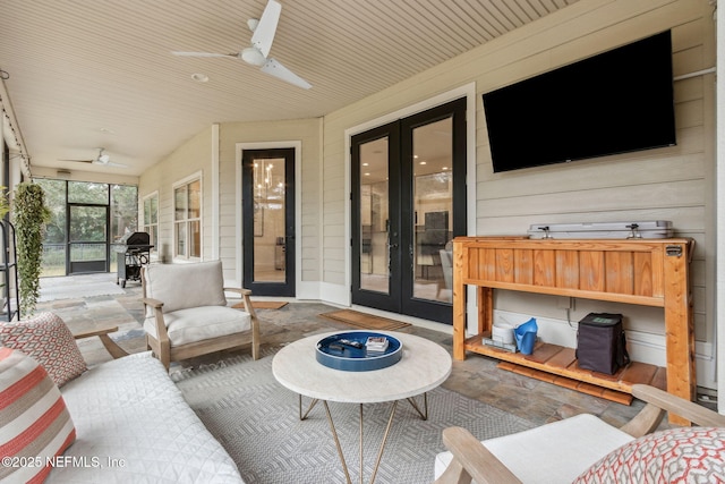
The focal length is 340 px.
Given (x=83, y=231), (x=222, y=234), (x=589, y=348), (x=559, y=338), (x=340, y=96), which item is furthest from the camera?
(x=83, y=231)

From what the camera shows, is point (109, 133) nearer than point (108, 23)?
No

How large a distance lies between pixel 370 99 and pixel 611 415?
4306 mm

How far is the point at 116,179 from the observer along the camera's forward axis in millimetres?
10445

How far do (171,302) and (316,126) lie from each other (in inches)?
145

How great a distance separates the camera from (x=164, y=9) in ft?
9.59

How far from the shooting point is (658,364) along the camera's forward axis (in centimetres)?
247

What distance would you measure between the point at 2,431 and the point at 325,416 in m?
1.48

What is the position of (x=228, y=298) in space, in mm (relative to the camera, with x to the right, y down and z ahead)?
(-2238, 944, 5727)

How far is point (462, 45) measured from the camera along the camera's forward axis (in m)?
3.53

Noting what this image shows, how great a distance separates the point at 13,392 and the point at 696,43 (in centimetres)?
396

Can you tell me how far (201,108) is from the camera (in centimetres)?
529

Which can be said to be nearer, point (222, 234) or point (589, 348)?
point (589, 348)

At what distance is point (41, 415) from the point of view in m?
1.02

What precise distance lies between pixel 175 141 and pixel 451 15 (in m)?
6.22

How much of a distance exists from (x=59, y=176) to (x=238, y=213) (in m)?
7.31

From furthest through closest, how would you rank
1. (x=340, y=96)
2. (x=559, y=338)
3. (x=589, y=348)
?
(x=340, y=96), (x=559, y=338), (x=589, y=348)

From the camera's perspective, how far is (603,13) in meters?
2.75

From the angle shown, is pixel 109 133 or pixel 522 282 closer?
pixel 522 282

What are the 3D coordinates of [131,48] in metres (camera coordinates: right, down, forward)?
(-2.37, -1.99, 3.54)

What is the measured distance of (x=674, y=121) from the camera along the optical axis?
2.31 metres

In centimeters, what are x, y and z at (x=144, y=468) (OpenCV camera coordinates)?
(-67, 69, 105)

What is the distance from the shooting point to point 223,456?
1160mm
